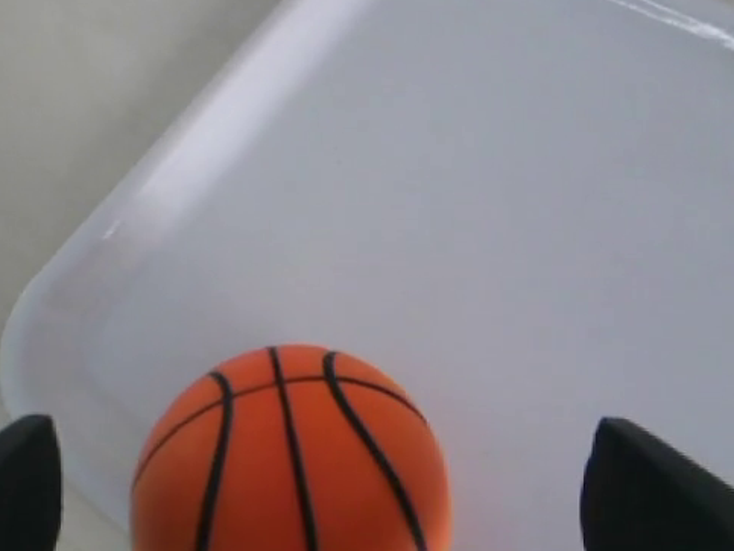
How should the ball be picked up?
Centre the gripper over it and close gently on opposite sides so it doesn't roll away.
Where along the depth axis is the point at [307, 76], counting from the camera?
21.5 centimetres
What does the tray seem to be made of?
Smooth plastic
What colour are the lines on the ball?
Black
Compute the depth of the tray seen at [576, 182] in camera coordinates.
19.1 centimetres
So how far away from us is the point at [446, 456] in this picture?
16.9 centimetres
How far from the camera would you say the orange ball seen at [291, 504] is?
11.5 centimetres
